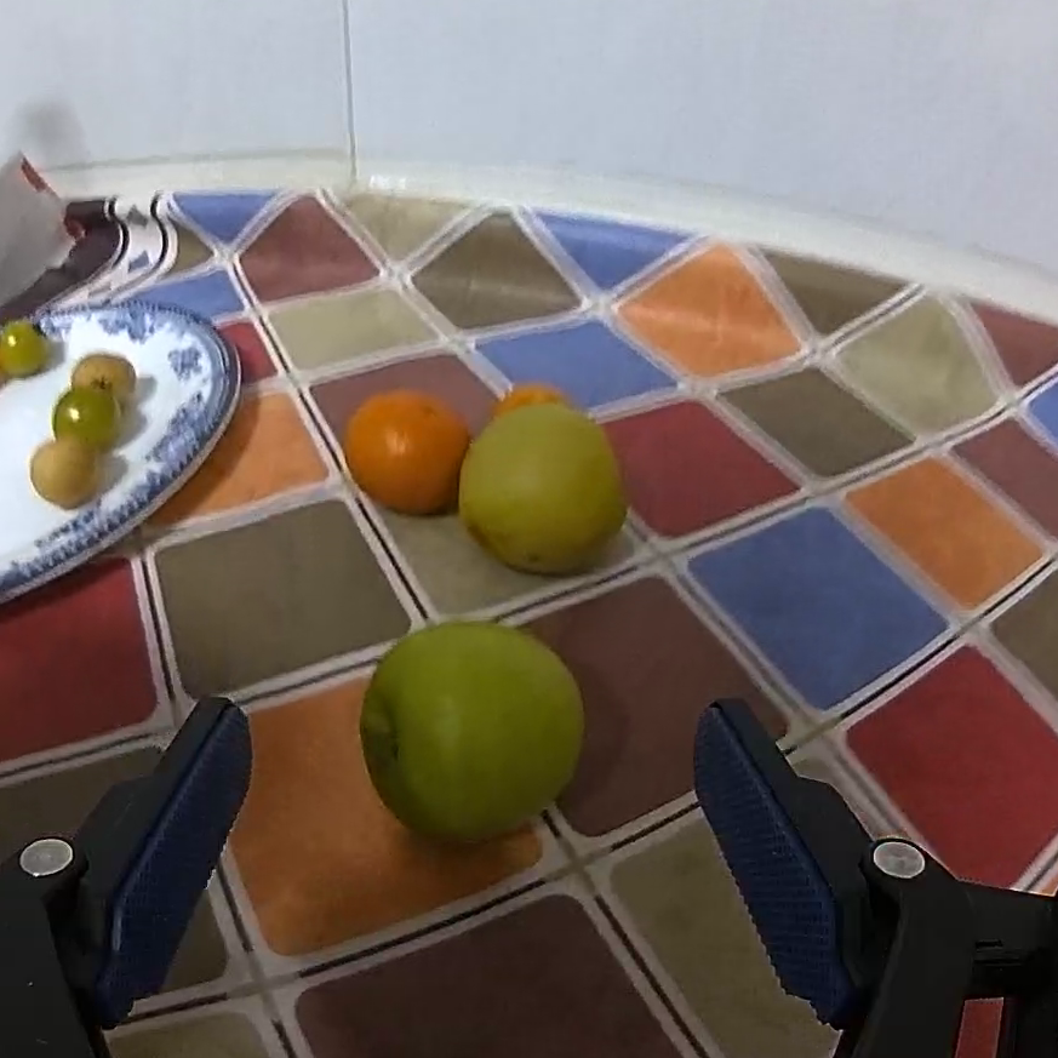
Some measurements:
- If the only one of the smaller orange at pixel 402,436 and the green apple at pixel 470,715 left unmoved is the one nearest the lens, is the smaller orange at pixel 402,436 left unmoved?
- no
- Suppose a cable pulls the smaller orange at pixel 402,436 and the green apple toward the lens at the same speed. Does the green apple arrive first?
- yes
